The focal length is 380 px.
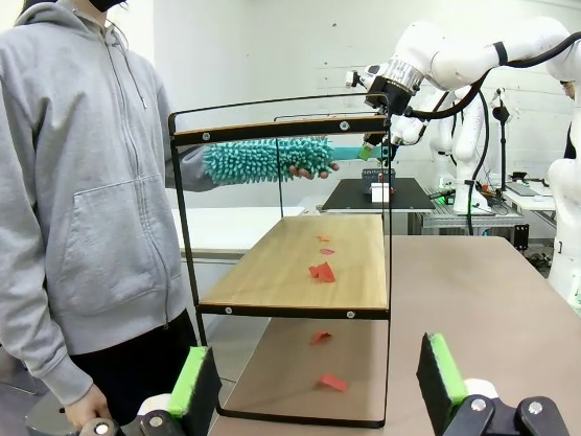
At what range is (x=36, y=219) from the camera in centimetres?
44.4

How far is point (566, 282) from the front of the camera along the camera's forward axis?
0.821 meters

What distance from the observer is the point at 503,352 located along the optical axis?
497mm

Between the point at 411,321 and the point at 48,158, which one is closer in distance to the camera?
the point at 48,158

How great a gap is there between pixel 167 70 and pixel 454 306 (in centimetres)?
193.1

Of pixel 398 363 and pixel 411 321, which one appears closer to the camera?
pixel 398 363

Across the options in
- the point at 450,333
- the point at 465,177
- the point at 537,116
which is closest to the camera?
the point at 450,333

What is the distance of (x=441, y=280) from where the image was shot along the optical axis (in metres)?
0.782

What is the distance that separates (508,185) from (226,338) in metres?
2.101

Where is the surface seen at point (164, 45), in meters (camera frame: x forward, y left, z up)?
(1.903, 0.703, 0.976)

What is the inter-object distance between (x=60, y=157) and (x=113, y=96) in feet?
0.484

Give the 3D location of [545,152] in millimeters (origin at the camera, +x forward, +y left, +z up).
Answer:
(3135, -2538, 684)

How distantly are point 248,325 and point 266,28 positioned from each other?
2722 millimetres

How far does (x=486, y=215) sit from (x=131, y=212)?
181.5 centimetres

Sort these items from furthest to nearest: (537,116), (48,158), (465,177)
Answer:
(537,116) → (465,177) → (48,158)

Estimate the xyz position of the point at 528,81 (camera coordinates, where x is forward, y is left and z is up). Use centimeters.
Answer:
(303.1, -231.9, 136.6)

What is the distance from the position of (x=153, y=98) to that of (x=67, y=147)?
0.824 ft

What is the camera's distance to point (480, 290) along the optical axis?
714mm

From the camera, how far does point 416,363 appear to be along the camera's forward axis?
1.659 feet

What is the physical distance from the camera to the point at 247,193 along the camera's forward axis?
3126mm

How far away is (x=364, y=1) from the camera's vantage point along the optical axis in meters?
3.187

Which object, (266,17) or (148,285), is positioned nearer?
(148,285)

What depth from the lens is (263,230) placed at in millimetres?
1320
